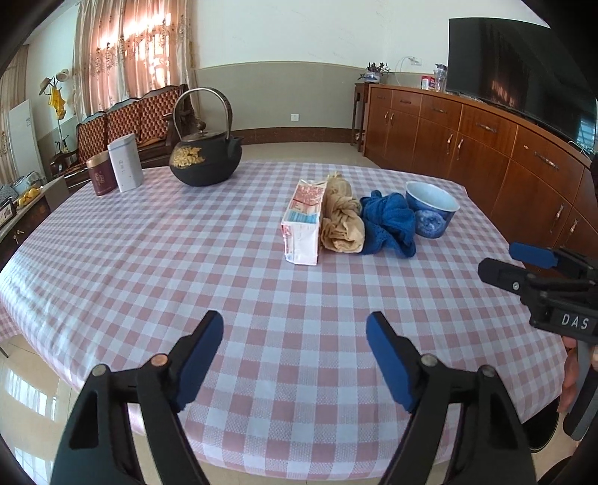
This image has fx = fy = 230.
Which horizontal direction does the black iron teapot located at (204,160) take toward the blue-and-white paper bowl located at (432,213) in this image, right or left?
right
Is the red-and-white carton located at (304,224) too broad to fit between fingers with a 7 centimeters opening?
No
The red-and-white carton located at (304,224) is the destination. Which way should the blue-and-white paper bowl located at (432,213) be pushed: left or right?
left
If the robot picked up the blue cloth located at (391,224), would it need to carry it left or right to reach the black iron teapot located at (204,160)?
left
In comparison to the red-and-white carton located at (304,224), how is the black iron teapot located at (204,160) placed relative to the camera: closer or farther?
farther
